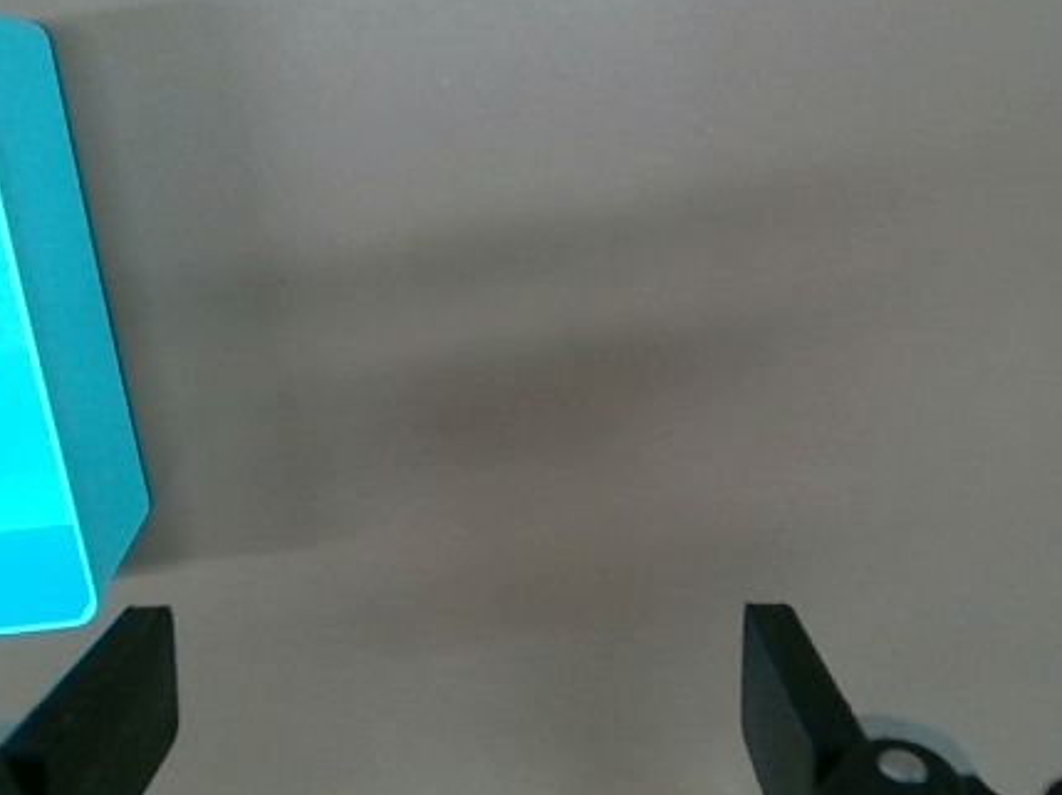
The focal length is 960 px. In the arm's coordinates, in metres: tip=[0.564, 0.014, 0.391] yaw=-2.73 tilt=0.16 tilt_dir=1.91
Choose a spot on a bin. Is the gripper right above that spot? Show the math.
Bin: at (73, 276)
Where the gripper would land: (511, 197)
Error right in the picture ≈ -0.238 m
Error up in the picture ≈ -0.031 m
Picture right, in the arm's axes = (cos(yaw), sin(yaw)) = (cos(-2.73), sin(-2.73)) = (-0.916, -0.400)
Picture up, in the arm's axes = (-sin(yaw), cos(yaw)) = (0.400, -0.916)
Move = error right × picture right + error up × picture up = -0.238 × (-0.916, -0.400) + (-0.031) × (0.400, -0.916) = (0.206, 0.124) m
Target = tip + move = (0.564, 0.014) + (0.206, 0.124) = (0.770, 0.138) m
Distance to move = √(0.206² + 0.124²) = 0.240 m
Lined up (within 0.02 m)? 0.240 ≥ 0.02, so no
